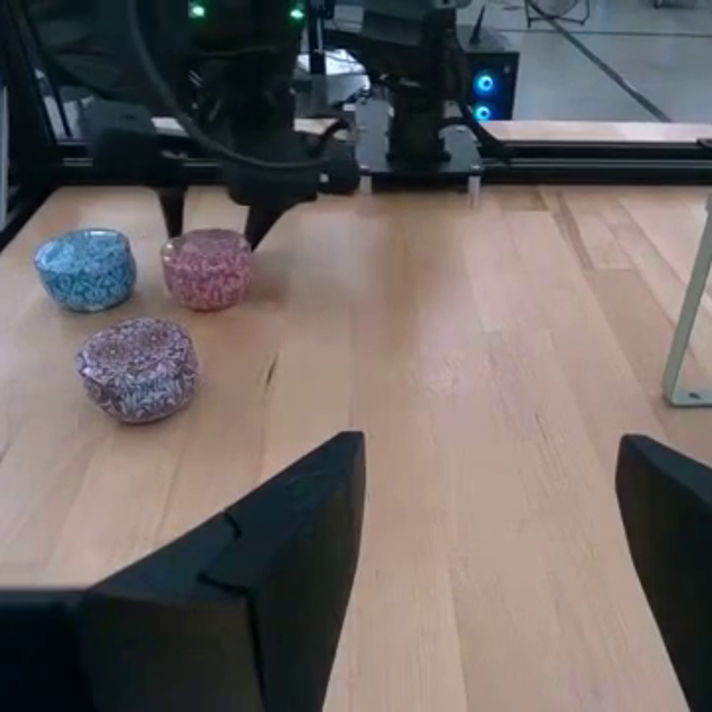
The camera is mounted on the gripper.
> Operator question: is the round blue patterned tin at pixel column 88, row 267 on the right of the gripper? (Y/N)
N.
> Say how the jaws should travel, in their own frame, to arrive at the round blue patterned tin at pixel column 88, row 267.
Left by 25.0 cm, down by 4.4 cm and forward by 33.1 cm.
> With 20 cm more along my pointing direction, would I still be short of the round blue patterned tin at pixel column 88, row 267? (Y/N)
Y.
